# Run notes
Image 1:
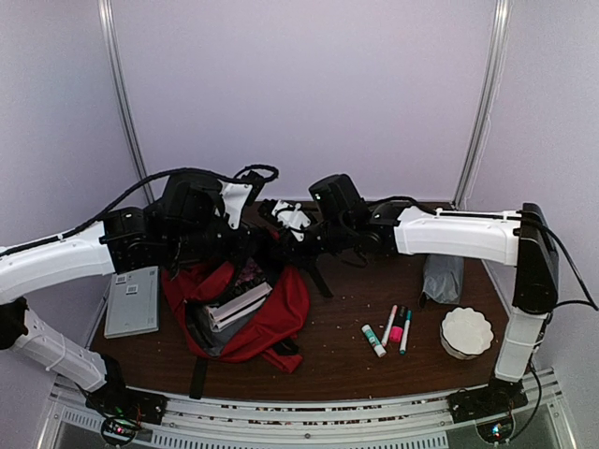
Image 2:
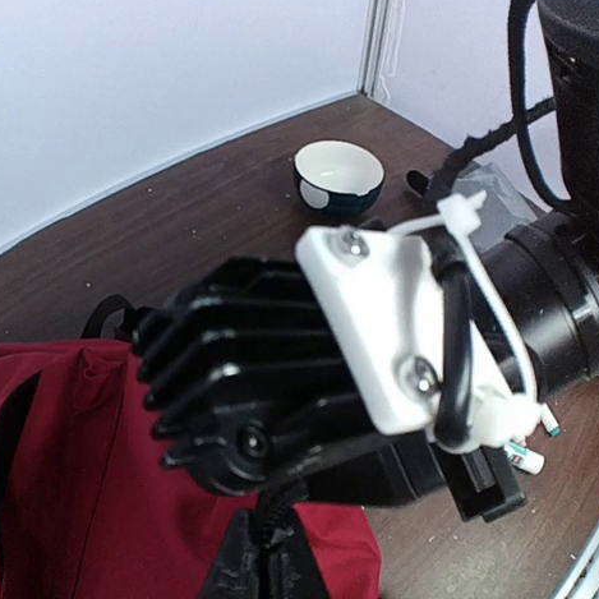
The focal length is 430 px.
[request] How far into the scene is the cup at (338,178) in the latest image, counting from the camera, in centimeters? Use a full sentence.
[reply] The distance between the lens and the cup at (338,178) in the latest image is 51.3 centimeters.
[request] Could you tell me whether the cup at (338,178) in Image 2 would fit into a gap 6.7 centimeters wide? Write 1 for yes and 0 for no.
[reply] 0
